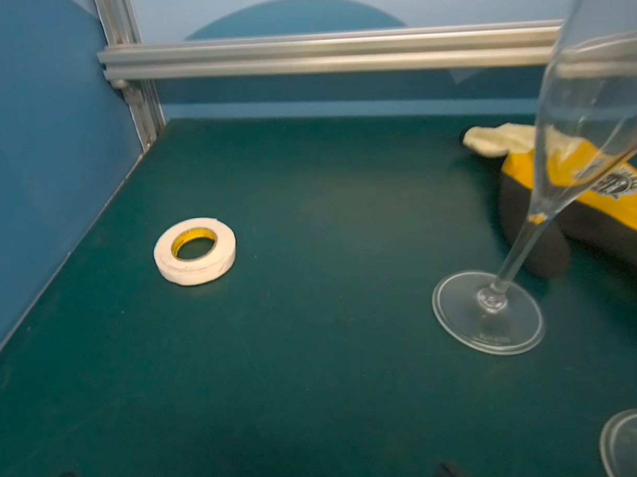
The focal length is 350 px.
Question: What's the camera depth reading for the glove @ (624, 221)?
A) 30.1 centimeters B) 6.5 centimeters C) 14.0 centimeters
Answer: A)

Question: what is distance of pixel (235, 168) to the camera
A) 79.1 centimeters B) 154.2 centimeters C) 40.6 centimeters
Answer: C)

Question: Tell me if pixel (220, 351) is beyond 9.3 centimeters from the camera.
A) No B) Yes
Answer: B)

